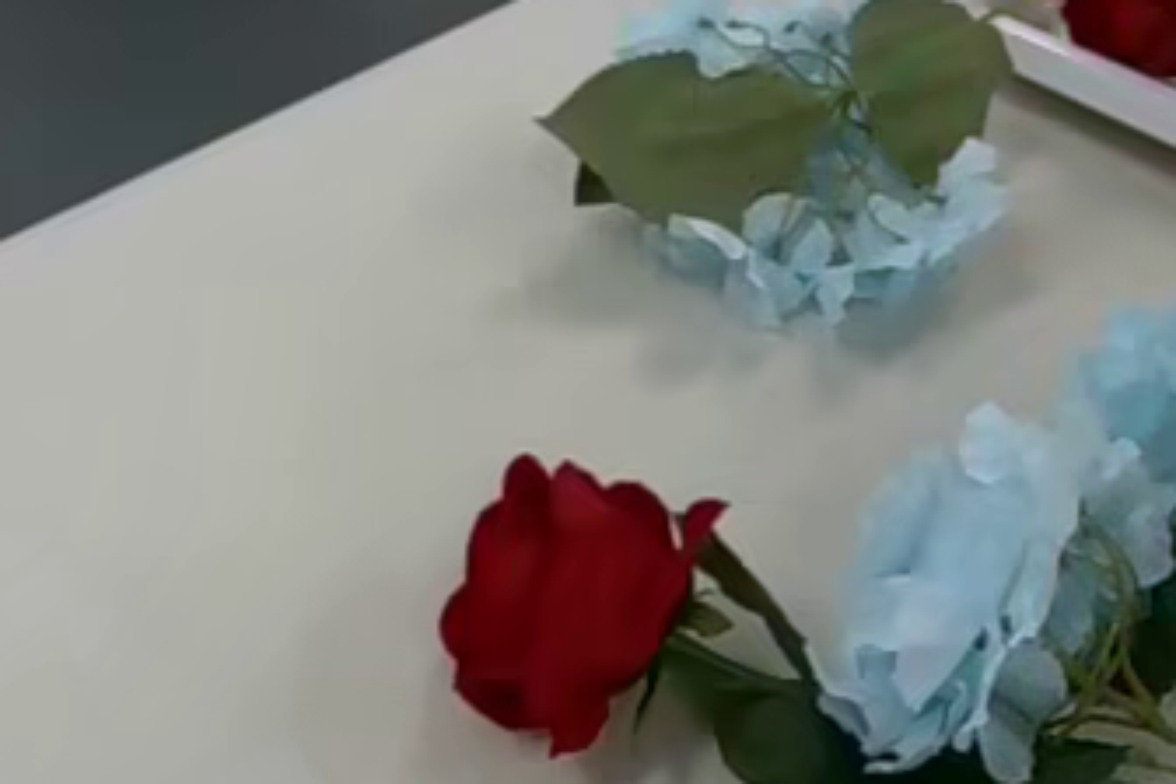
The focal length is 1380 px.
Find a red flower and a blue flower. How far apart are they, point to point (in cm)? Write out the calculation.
Red flower: at (565, 593), depth ≈ 37.7 cm
Blue flower: at (950, 600), depth ≈ 35.2 cm
Difference across the image ≈ 10.1 cm
Depth difference = 37.7 − 35.2 = 2.5 cm
Distance = √(difference across the image² + depth difference²) = √(10.1² + 2.5²) = 10.4 cm
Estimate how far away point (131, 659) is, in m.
0.420
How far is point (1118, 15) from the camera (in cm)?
65.5
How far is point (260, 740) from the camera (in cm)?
40.6
